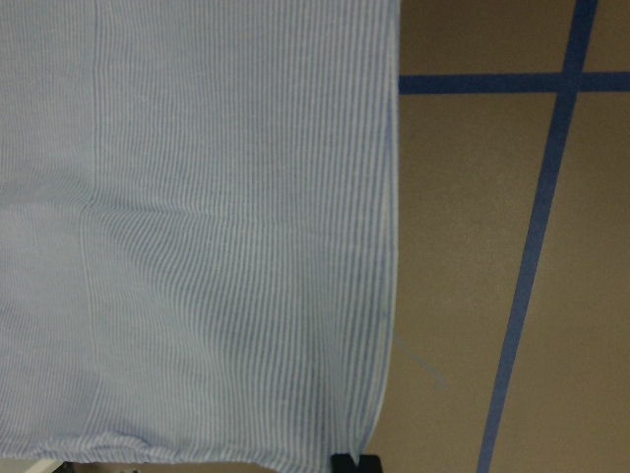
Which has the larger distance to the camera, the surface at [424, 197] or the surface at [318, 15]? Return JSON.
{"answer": "surface at [424, 197]"}
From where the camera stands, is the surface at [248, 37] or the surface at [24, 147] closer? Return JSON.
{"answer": "surface at [248, 37]"}
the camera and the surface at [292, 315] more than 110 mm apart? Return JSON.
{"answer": true}
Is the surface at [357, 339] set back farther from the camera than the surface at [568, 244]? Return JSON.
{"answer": false}
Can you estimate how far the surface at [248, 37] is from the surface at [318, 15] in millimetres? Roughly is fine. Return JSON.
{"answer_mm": 37}
